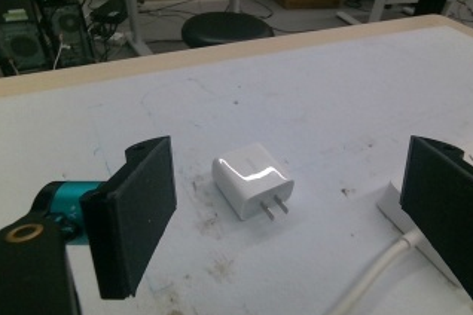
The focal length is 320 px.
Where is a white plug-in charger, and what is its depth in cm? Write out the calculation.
Position in the image: (255, 183)
Edge pixels: (233, 151), (271, 206)
Apparent span = √((271 - 233)² + (206 - 151)²) = 67 px
True span ≈ 5.3 cm
Depth = focal length × true span / apparent span = 320 × 5.3 / 67 = 25.3 cm
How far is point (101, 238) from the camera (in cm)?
6.7
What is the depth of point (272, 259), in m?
0.226
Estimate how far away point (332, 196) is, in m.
0.275
